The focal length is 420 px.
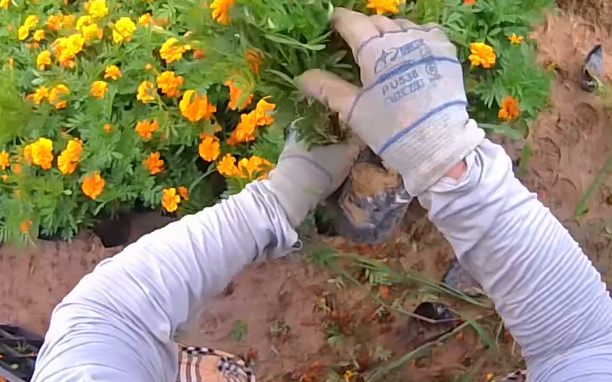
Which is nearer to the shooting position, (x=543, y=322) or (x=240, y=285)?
(x=543, y=322)

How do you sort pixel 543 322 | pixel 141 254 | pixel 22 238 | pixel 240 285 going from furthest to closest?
1. pixel 22 238
2. pixel 240 285
3. pixel 141 254
4. pixel 543 322

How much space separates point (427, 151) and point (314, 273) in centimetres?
50.5

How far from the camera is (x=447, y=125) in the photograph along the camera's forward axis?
0.255 meters

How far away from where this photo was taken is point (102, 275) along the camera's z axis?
314mm

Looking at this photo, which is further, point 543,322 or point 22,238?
point 22,238

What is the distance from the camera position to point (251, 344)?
0.700 m

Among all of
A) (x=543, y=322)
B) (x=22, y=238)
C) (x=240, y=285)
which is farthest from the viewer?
(x=22, y=238)

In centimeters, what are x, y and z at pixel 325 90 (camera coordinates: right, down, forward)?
(1.4, -7.1, 29.3)

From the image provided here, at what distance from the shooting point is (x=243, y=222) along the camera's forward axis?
14.07 inches

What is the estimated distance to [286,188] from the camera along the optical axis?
372 millimetres

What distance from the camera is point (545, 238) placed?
0.852 feet

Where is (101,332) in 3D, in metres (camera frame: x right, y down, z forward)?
(-0.150, 0.109, 0.272)

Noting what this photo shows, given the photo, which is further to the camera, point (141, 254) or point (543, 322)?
point (141, 254)

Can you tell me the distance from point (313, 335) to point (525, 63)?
533 mm

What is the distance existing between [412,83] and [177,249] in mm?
226

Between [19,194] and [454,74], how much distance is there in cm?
61.8

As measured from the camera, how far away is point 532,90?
451mm

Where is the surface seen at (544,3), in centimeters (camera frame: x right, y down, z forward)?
(35.0, -26.3, 49.5)

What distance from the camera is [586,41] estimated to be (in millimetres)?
734

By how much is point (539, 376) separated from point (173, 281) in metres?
0.300

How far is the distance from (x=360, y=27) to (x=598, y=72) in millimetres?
723

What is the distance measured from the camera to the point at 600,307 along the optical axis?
250 millimetres
